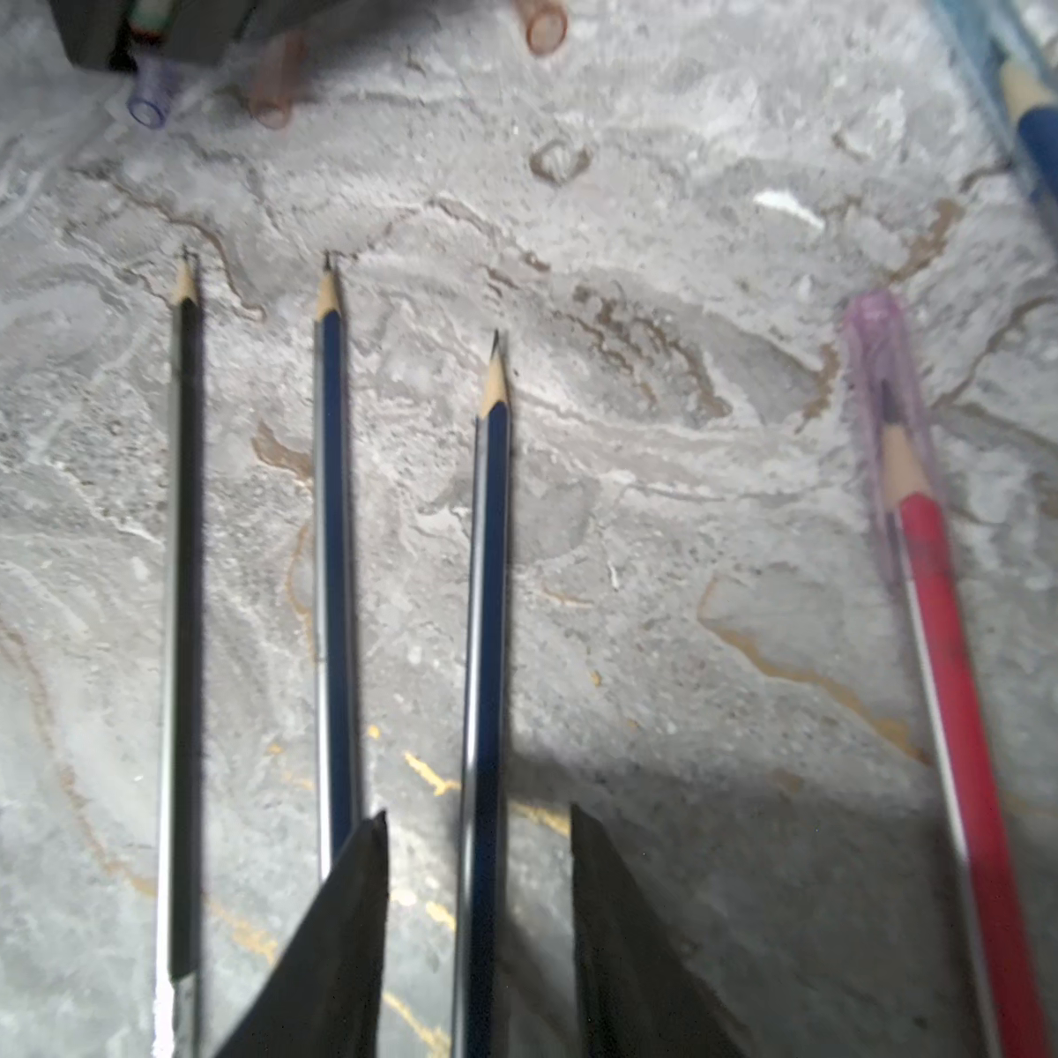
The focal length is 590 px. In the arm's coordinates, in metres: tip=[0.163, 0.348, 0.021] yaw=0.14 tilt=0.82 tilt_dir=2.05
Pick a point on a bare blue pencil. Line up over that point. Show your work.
Bare blue pencil: at (487, 595)
Going straight down, the gripper lands at: (511, 840)
Error right in the image ≈ -0.004 m
Error up in the image ≈ 0.042 m
Image right, in the arm's axes = (cos(yaw), sin(yaw)) = (cos(0.14), sin(0.14)) = (0.990, 0.140)
Image up, in the arm's axes = (-sin(yaw), cos(yaw)) = (-0.140, 0.990)
Move = error right × image right + error up × image up = -0.004 × (0.990, 0.140) + 0.042 × (-0.140, 0.990) = (-0.010, 0.041) m
New position = tip + move = (0.163, 0.348) + (-0.010, 0.041) = (0.153, 0.389) m
Distance to move = √((-0.010)² + 0.041²) = 0.042 m
Lined up already (within 0.02 m)? 0.042 ≥ 0.02, so no
